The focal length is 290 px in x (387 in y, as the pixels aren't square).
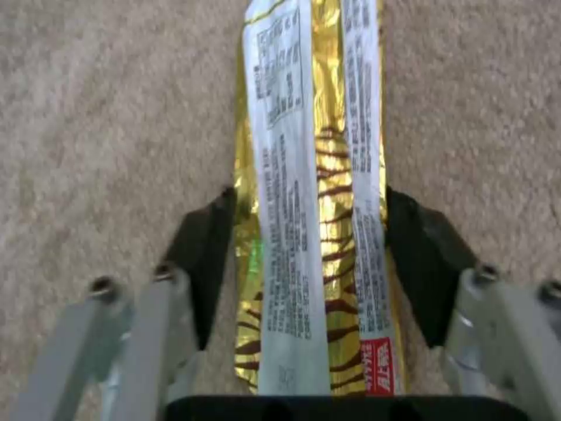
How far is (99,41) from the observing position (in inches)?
6.46

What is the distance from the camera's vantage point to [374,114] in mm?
114

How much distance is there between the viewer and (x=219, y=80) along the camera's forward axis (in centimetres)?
15.2

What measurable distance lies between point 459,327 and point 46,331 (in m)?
0.178

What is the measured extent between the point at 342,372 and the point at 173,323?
64 mm

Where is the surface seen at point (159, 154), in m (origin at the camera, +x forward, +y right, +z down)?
(0.149, -0.064, -0.023)

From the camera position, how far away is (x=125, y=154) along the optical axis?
0.151 metres

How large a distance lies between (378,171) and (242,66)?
6.9 cm

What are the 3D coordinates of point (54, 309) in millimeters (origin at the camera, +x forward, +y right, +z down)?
(141, -114, 36)

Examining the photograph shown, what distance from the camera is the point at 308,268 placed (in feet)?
0.349

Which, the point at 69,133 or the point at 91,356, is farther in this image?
the point at 69,133

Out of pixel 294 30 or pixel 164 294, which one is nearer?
pixel 164 294

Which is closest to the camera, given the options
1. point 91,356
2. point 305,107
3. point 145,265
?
point 91,356

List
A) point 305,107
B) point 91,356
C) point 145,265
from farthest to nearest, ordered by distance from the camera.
1. point 145,265
2. point 305,107
3. point 91,356

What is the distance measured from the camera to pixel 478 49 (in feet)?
0.433

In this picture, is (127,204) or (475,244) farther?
(127,204)

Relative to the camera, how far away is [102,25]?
16.5cm

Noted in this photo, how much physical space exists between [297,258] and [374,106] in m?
0.055

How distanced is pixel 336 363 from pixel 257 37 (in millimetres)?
106

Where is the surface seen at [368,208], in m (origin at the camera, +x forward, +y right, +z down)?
(0.112, 0.034, -0.001)

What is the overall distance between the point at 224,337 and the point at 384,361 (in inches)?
2.72

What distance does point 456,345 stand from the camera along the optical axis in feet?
0.276

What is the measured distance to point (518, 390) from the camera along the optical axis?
0.062 metres
